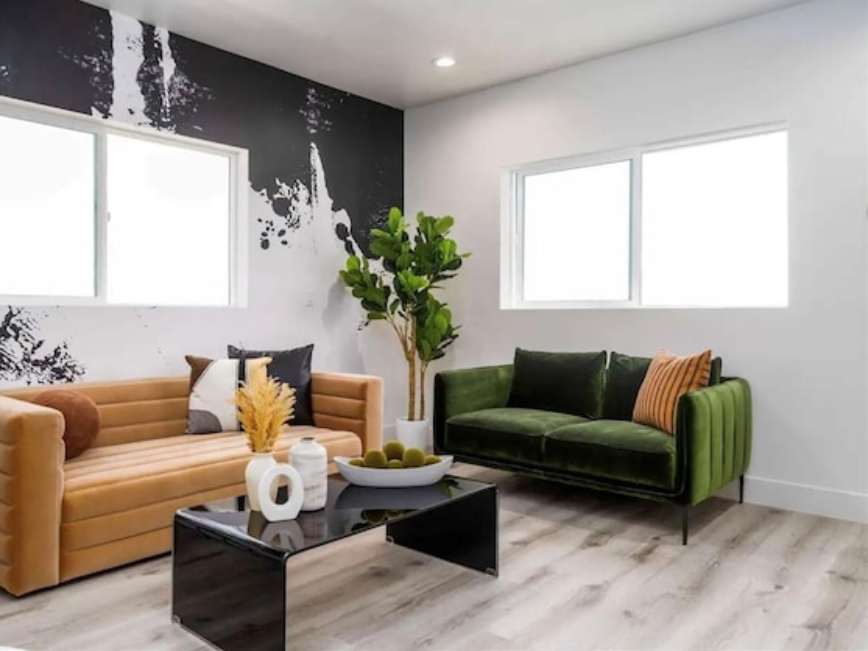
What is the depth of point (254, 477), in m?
2.064
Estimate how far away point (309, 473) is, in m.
2.090
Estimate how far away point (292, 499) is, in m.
1.993
